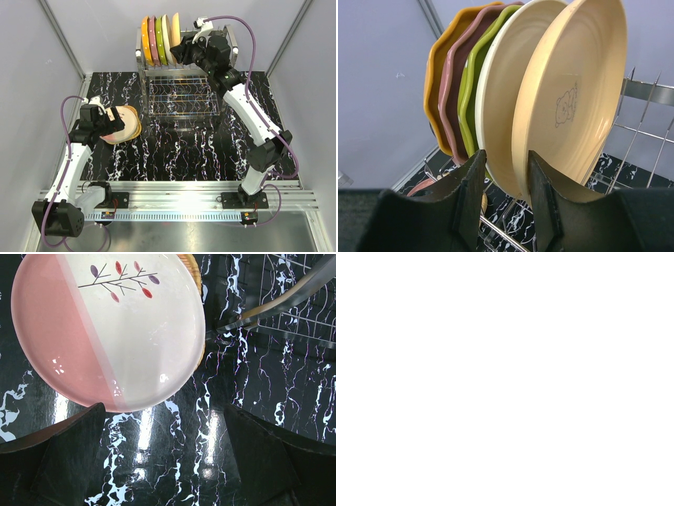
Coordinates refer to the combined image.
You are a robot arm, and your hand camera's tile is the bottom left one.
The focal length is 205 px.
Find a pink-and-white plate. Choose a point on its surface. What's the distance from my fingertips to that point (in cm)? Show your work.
Where the fingertips would meet: at (166, 408), depth ≈ 14.9 cm
Pink-and-white plate: at (105, 333), depth ≈ 22.4 cm
Forward = object depth − fingertip depth = 22.4 − 14.9 = 7.5 cm
Right of the fingertips ≈ -6.7 cm
Down from the fingertips ≈ -7.3 cm
Distance = √(forward² + right² + down²) = √(7.5² + (-6.7)² + (-7.3)²) = 12.4 cm
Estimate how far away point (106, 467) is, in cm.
29.7
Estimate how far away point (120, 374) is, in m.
0.233
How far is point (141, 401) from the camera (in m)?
0.243
